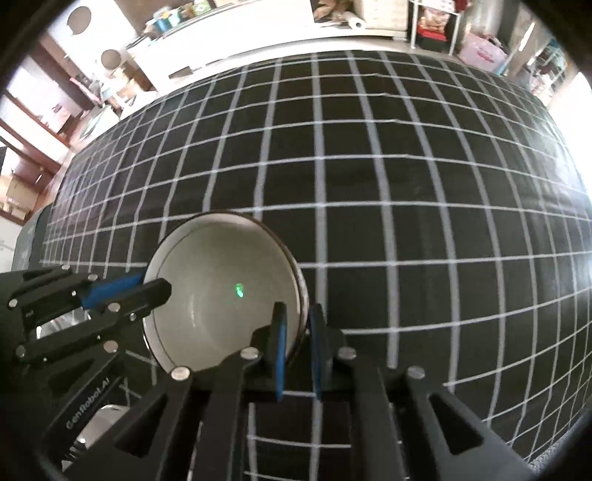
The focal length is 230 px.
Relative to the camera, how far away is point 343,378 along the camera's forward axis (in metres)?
0.069

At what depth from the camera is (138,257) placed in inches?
7.82

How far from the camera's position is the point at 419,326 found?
5.54 inches

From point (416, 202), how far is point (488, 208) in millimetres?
82

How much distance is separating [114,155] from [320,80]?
1.151 ft

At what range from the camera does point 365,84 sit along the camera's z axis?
0.210m

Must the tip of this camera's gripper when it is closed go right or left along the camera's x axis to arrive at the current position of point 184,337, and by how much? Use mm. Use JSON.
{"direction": "left", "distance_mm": 78}

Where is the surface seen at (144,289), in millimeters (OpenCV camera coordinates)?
(-90, 23, 111)

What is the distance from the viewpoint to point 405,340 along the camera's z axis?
14.0cm

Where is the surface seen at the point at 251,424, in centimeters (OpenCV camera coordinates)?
(-3.6, 14.0, 14.0)

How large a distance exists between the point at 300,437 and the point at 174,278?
0.499ft

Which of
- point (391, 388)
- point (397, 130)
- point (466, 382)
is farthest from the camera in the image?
point (397, 130)

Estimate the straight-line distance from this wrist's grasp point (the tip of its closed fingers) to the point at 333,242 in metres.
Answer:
0.064

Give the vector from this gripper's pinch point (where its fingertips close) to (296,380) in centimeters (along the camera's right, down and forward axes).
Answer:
(-0.1, 5.8, 1.7)

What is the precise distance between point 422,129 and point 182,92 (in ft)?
1.191

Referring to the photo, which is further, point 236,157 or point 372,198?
point 236,157

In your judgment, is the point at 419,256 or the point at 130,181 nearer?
the point at 419,256

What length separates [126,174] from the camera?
0.243 meters

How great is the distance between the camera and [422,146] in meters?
0.177

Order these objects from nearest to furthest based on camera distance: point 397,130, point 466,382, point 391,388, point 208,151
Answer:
1. point 391,388
2. point 466,382
3. point 397,130
4. point 208,151

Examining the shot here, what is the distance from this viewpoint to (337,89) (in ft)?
0.700

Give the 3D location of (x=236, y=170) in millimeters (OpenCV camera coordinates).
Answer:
(-58, -78, 203)

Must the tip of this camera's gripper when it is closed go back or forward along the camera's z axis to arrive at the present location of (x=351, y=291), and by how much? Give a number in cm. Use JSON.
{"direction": "forward", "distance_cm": 2.7}

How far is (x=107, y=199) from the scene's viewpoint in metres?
0.240

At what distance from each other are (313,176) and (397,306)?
12.5 cm

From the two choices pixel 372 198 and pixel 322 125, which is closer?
pixel 372 198

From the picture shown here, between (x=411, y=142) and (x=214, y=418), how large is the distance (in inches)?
9.47
